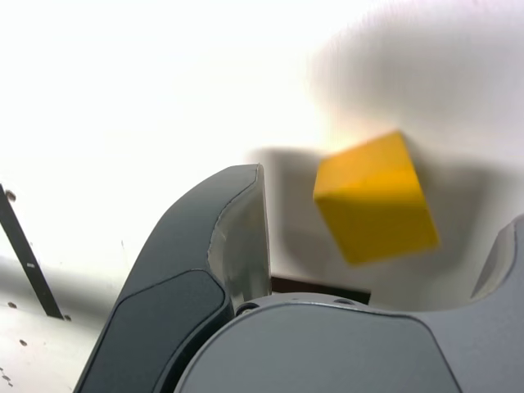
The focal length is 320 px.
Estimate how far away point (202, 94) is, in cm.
16.4
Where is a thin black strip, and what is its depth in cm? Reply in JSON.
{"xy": [29, 256], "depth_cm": 27.0}
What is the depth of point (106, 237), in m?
0.235
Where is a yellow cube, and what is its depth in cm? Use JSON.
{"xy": [376, 199], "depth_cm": 12.9}
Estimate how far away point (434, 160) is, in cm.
15.4
